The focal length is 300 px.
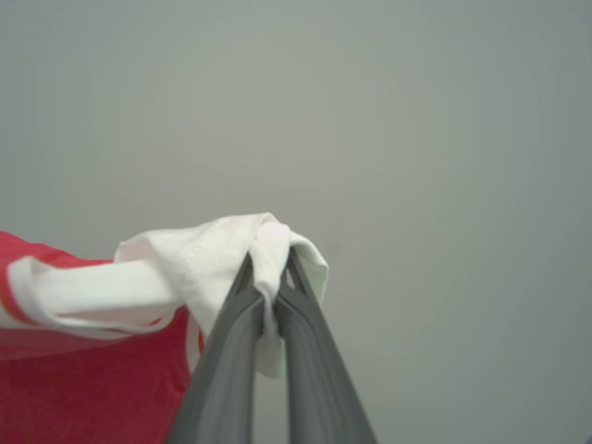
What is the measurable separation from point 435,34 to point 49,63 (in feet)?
1.765

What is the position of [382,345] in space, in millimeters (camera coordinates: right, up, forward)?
(122, -176, 446)

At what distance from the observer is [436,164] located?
14.81 inches

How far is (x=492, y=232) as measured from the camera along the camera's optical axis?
1.262 feet

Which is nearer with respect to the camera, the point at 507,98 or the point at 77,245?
the point at 507,98

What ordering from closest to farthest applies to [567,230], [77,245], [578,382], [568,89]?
[568,89] < [567,230] < [578,382] < [77,245]

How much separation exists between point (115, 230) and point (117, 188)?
0.074 m

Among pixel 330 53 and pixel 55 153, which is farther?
pixel 55 153

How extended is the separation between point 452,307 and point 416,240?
0.102 meters

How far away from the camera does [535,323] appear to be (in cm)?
40.1

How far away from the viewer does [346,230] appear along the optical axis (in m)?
0.412

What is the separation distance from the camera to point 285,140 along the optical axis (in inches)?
15.59

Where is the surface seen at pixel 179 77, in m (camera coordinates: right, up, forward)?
(-0.159, 0.198, 0.395)

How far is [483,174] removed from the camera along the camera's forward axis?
371 millimetres

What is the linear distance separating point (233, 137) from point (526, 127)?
13.33 inches

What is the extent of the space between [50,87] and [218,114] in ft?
0.949

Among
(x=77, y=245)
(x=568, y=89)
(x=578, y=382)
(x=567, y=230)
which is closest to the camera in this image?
(x=568, y=89)

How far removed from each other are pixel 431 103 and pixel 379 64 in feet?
0.243

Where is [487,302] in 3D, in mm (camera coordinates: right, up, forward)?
(239, -101, 405)

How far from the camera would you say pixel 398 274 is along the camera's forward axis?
41.5cm

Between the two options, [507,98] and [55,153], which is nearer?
[507,98]

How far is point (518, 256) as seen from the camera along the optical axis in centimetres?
38.6

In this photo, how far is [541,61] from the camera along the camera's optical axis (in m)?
0.333
